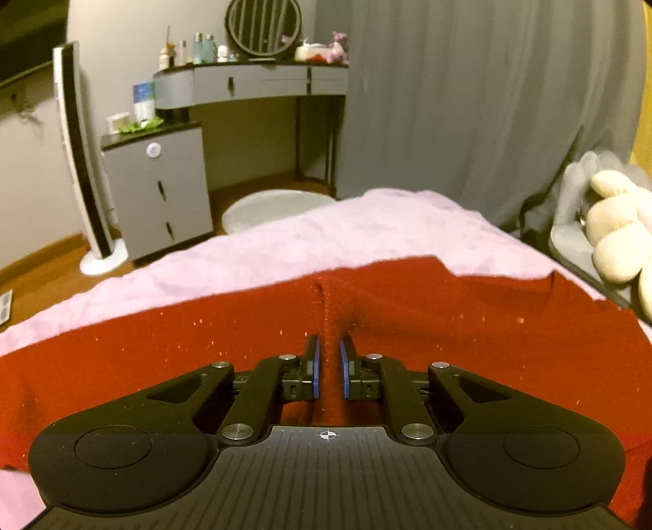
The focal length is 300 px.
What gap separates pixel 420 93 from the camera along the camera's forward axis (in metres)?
1.076

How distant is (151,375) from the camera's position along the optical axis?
0.620 feet

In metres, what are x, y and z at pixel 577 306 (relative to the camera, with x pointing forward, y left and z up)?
(0.269, -0.296, -0.045)

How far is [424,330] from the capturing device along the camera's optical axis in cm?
21.6

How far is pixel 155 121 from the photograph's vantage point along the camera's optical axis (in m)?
0.988

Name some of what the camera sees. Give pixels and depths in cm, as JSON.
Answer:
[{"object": "vanity table", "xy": [252, 86], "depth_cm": 106.4}, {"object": "round white stool", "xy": [278, 208], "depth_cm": 152.5}, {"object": "red knit cardigan", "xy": [448, 327], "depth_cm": 22.7}, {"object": "tower fan", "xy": [82, 163], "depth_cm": 88.1}, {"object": "pink blanket", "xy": [326, 229], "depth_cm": 40.6}]

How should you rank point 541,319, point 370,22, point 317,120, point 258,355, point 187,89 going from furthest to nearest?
point 317,120, point 370,22, point 187,89, point 541,319, point 258,355

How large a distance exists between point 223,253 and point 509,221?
1035 millimetres

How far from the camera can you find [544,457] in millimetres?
42

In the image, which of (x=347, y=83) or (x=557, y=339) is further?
(x=347, y=83)

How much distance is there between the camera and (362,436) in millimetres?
61

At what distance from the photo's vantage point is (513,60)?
0.723 m

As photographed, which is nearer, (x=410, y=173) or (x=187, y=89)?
(x=187, y=89)

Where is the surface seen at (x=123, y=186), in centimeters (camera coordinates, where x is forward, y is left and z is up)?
(92.8, 76.6, 30.7)

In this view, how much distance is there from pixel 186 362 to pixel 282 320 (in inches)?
3.33

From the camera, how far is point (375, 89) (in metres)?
1.239

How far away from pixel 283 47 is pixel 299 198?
88.1cm

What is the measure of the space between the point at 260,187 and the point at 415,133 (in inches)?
38.51
